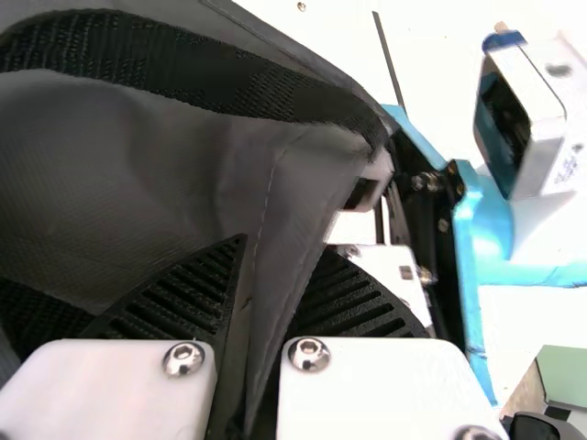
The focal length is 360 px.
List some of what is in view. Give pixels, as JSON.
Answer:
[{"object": "bag", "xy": [120, 174]}]

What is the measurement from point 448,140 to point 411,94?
118mm

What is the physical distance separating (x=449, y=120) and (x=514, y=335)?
0.430m

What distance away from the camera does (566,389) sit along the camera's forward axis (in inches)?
82.75

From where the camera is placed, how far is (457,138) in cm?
66.0

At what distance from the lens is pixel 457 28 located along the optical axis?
2.389 ft

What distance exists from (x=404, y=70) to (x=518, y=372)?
23.33 inches

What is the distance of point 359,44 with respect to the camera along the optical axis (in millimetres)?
517

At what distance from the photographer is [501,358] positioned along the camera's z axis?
0.635m

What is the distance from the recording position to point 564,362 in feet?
6.837

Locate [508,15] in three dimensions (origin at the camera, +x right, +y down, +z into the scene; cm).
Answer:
(40.8, -37.8, 67.1)

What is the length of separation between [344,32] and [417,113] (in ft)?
0.596

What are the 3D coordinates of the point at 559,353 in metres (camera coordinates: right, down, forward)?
(1.573, 0.821, 2.091)

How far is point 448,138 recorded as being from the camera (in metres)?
0.640

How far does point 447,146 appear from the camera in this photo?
0.631 meters
